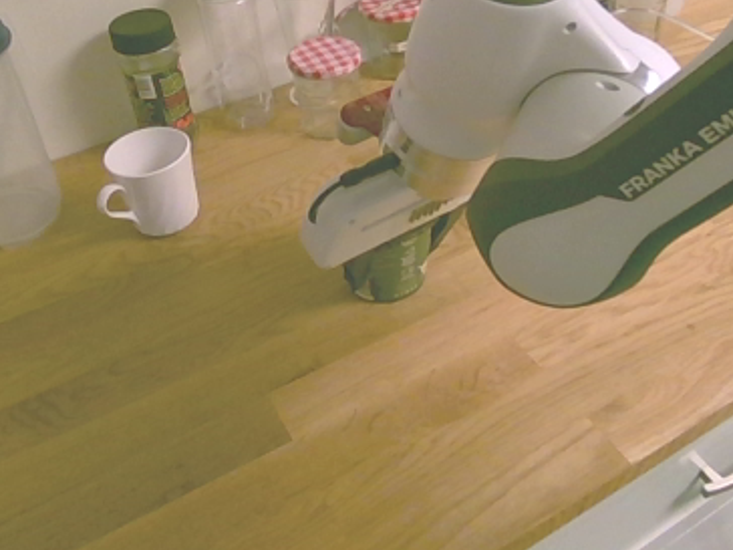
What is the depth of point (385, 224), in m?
0.58
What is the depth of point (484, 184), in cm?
42.4
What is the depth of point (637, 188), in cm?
36.6
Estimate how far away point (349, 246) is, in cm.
57.7
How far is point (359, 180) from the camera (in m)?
0.53
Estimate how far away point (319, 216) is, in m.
0.54
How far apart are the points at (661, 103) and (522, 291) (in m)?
0.14
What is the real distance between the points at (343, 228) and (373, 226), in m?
0.04
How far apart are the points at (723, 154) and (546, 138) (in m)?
0.10
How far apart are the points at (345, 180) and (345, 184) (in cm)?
0.3
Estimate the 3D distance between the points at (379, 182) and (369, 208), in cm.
2.1
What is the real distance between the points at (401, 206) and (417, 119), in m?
0.09
